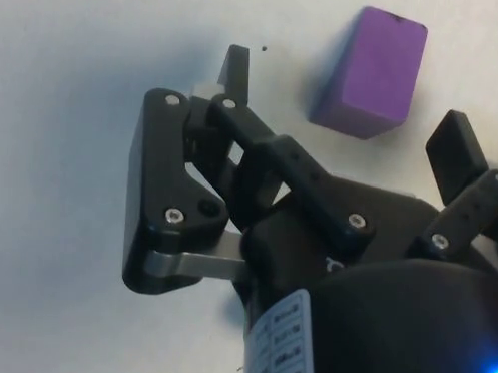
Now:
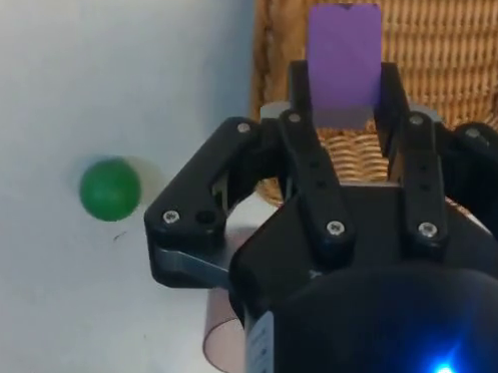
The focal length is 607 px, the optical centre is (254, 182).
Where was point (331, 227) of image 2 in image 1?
moved
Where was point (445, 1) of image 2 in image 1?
out of view
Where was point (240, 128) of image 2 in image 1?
moved
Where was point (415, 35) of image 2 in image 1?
out of view
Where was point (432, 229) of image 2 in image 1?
moved
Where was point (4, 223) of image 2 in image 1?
[113, 327]
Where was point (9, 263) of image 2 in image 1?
[95, 368]
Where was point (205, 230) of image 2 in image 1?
moved
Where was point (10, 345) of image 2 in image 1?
out of view
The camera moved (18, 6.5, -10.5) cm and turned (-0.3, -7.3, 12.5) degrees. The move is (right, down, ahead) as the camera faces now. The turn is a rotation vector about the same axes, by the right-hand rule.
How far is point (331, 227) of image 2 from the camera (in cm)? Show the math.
In image 1: it moved, so can't triangulate
Depth by eye ≈ 13.7 cm
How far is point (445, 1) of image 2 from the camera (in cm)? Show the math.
In image 1: out of view, so can't triangulate
Depth by eye ≈ 36.8 cm
